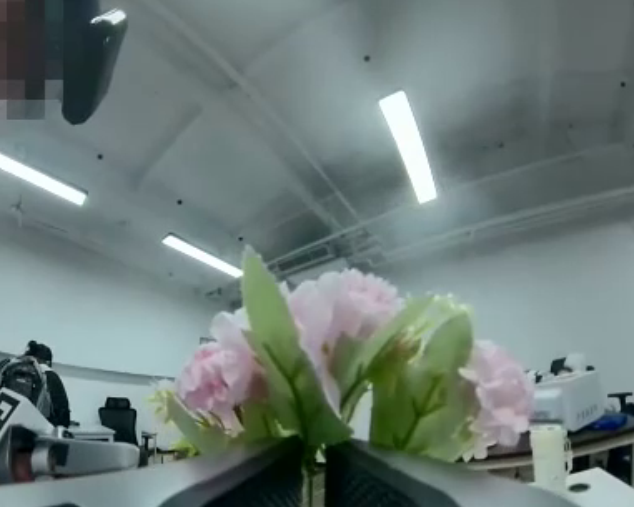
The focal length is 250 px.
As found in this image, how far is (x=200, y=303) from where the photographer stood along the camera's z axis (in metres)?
4.46

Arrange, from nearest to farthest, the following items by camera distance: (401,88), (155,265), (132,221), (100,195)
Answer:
1. (401,88)
2. (100,195)
3. (132,221)
4. (155,265)

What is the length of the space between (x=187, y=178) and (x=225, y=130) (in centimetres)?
78.3

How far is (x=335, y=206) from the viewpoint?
348.8 cm

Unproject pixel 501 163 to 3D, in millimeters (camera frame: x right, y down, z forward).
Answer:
(2541, -1363, 3097)

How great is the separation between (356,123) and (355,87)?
1.314 feet

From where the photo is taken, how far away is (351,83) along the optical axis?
230.2cm

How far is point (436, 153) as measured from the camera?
2.99m

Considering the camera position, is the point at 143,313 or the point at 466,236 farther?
the point at 143,313

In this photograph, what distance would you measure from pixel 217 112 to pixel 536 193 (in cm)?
401.8

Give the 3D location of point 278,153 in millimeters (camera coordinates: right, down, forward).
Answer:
(-393, -1054, 2631)

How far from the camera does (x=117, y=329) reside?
9.832 feet

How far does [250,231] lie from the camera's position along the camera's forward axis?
3.71 m

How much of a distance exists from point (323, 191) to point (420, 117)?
143.8 cm

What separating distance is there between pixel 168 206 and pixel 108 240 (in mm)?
1168

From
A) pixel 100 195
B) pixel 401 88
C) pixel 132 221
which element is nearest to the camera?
pixel 401 88

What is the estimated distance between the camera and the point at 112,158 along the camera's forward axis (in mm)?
2385

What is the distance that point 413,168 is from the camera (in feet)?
6.93

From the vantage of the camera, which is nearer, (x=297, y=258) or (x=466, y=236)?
(x=466, y=236)

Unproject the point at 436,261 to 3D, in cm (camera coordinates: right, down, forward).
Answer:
(171.4, 7.4, 344.0)

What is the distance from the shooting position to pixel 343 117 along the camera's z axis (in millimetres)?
2577

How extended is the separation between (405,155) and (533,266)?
2.33 meters

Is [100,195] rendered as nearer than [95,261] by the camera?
Yes
